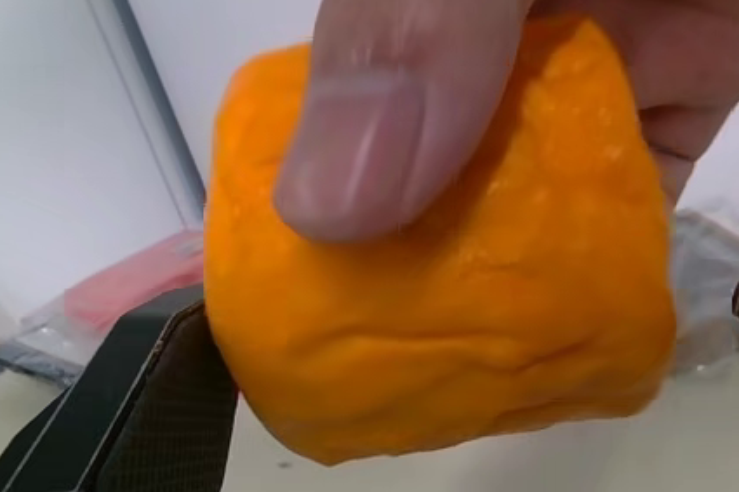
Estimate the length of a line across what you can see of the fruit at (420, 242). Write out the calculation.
Real size ≈ 5.7 cm
Edges: (204, 266), (668, 216)
Apparent size = sqrt((668 - 204)^2 + (266 - 216)^2) = 467 px
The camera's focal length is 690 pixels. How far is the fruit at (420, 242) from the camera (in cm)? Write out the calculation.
Distance from the camera = focal length * real size / apparent size = 690 * 5.7 / 467 = 8.4 cm
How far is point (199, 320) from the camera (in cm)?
8.4
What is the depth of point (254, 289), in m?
0.08
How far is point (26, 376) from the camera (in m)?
0.66
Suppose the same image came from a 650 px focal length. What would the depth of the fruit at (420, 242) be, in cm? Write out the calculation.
Distance from the camera = focal length * real size / apparent size = 650 * 5.7 / 467 = 7.9 cm
